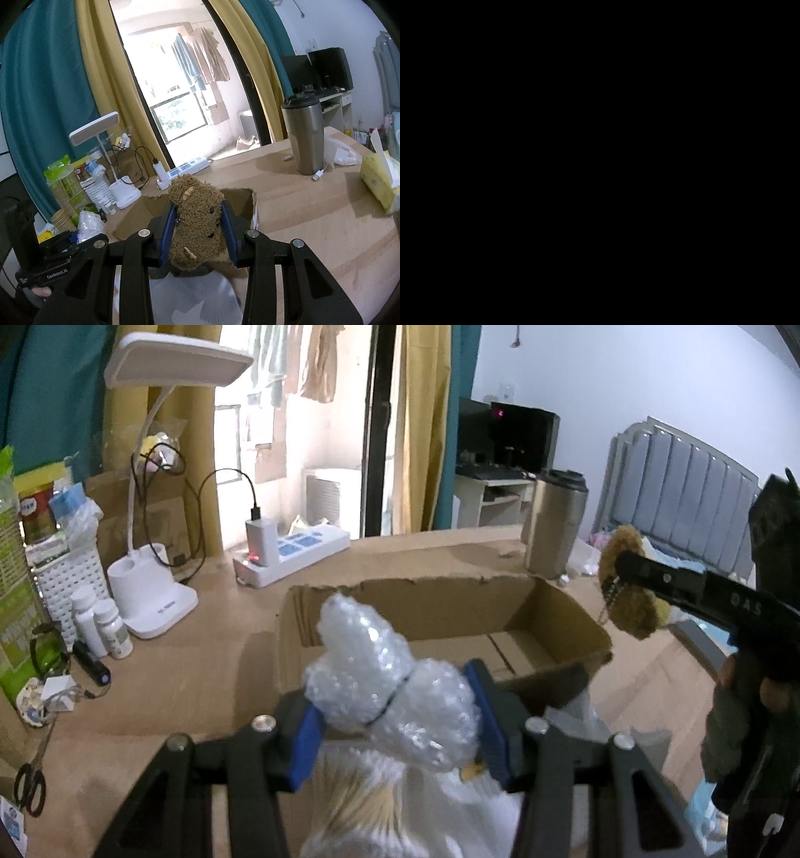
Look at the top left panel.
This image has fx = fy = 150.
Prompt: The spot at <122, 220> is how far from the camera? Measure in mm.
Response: 287 mm

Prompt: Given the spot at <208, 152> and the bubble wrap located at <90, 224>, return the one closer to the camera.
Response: the bubble wrap located at <90, 224>

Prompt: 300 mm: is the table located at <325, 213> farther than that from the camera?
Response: no

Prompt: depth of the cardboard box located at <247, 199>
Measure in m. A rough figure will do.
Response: 0.23 m

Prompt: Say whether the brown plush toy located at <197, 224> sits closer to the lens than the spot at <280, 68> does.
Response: yes

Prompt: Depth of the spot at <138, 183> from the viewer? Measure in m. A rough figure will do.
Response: 0.60 m

